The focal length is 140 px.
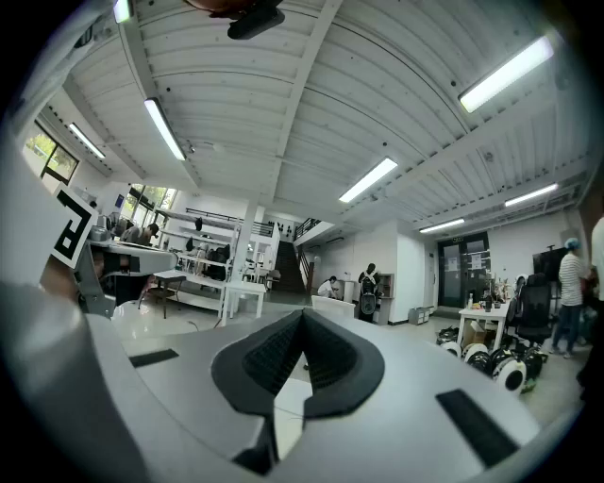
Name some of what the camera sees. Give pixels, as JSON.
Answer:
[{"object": "staircase", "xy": [288, 265]}, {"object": "white ribbed ceiling", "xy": [311, 105]}]

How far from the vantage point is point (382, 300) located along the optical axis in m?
3.069

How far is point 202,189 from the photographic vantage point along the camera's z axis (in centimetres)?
290.9

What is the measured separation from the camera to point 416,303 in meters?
3.234

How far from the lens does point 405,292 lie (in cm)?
314.4

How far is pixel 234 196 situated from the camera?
10.315 ft

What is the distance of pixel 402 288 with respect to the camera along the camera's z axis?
10.288 feet

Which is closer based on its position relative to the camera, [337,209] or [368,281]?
[368,281]

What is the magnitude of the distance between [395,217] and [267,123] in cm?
375.5

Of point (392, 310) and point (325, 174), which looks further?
point (392, 310)

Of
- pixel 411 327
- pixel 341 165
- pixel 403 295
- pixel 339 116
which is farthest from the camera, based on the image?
pixel 403 295

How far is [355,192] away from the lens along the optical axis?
2160 mm

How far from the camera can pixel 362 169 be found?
2.164 m

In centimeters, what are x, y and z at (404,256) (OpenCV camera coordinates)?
(268.7, 43.7, 334.5)

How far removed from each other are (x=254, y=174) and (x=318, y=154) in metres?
1.403

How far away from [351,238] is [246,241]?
3.684 meters

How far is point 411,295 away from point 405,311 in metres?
0.474

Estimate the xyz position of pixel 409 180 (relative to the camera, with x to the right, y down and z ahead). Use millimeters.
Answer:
(1726, -977, 1929)
